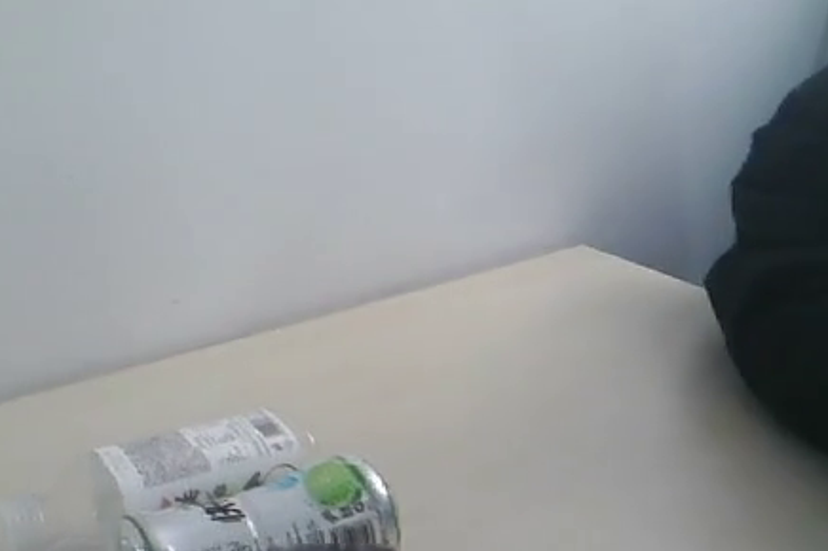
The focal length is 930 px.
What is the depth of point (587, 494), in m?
0.636
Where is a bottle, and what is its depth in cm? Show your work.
Location: (217, 458)
Edge pixels: (6, 540), (284, 421)
Apparent size = sqrt((284 - 6)^2 + (540 - 421)^2) = 302 px
Physical size: about 16.9 cm
Depth = focal length * physical size / apparent size = 930 * 16.9 / 302 = 52.0 cm
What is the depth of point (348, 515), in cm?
49.6
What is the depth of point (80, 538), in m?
0.552
